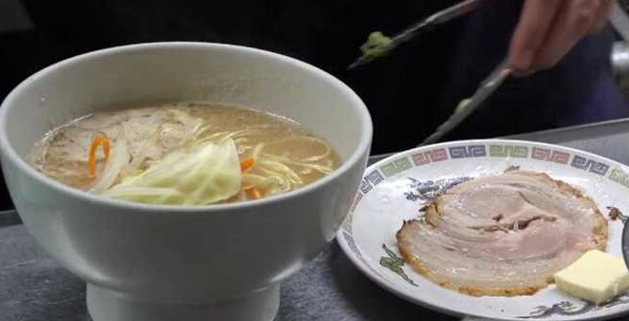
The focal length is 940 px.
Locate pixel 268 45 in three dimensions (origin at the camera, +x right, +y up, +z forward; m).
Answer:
(-0.06, 0.15, 1.24)

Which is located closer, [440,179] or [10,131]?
[10,131]

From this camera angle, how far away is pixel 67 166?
0.61 m

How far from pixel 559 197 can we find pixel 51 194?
48cm

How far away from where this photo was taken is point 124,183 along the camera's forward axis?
0.57 meters

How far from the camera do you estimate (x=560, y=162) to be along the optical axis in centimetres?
88

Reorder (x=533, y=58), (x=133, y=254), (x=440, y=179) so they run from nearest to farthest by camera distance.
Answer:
1. (x=133, y=254)
2. (x=440, y=179)
3. (x=533, y=58)

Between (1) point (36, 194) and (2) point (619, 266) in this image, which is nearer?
(1) point (36, 194)

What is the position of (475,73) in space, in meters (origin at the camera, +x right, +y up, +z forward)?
(0.24, 0.13, 1.40)

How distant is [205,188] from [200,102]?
15cm

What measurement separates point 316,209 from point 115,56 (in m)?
0.21

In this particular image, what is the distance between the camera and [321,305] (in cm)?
68

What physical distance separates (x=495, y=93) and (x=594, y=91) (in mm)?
168

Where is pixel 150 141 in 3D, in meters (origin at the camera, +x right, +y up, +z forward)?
(-0.11, 0.01, 0.64)

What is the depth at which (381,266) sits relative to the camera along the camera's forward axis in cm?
72

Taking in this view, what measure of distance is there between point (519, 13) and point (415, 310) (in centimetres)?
82

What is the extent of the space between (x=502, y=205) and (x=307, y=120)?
23 cm

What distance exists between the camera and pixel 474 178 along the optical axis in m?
0.86

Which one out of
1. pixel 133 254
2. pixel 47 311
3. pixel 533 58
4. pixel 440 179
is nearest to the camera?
pixel 133 254

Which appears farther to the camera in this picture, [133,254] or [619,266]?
[619,266]

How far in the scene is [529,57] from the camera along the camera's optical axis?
3.54ft

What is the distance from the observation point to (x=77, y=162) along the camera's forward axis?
2.02 feet

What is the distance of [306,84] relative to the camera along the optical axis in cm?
66
